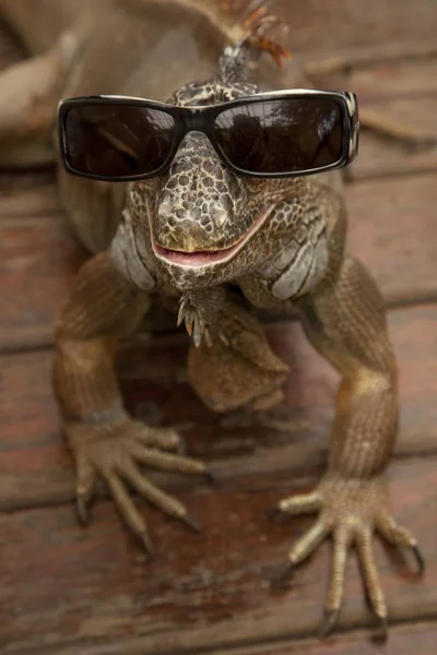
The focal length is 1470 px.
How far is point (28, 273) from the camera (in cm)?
99.7
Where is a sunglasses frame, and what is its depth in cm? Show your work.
Location: (207, 128)
Endpoints: (58, 130), (357, 123)
Span in the image = sqrt((357 - 58)**2 + (130 - 123)**2) = 299 px
Physical span ~ 13.9 cm
Distance from the camera = focal length * physical span / span in the image = 1470 * 13.9 / 299 = 68.3 cm
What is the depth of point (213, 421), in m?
0.898
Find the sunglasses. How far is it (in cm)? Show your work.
Location: (224, 124)
Endpoints: (60, 138), (357, 129)
Span in the image = sqrt((357 - 60)**2 + (138 - 129)**2) = 297 px
Physical span ~ 14.1 cm
Distance from the camera = focal length * physical span / span in the image = 1470 * 14.1 / 297 = 69.8 cm
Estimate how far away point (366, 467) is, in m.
0.835
